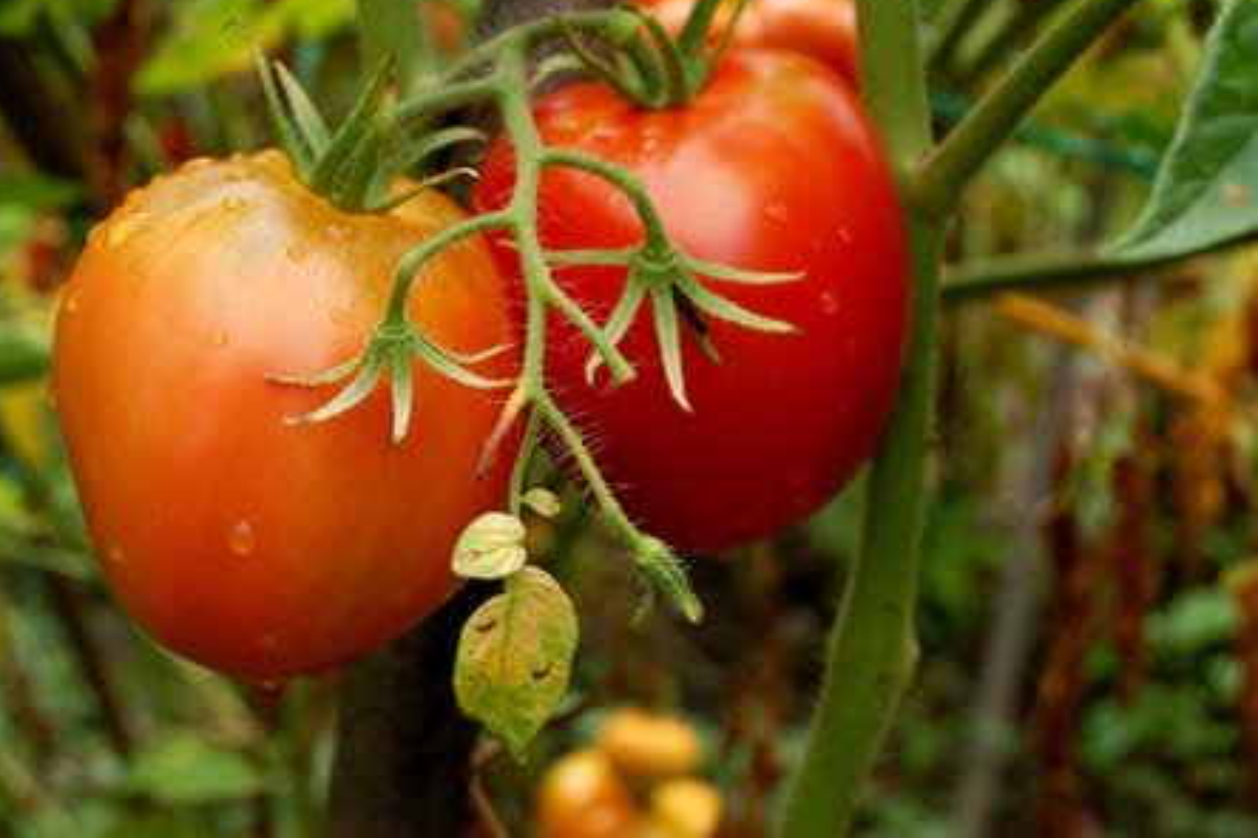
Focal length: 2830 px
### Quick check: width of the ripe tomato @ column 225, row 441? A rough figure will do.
66 mm

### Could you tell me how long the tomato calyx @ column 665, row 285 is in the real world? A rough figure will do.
38 mm

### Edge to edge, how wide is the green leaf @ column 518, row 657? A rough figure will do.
15 mm

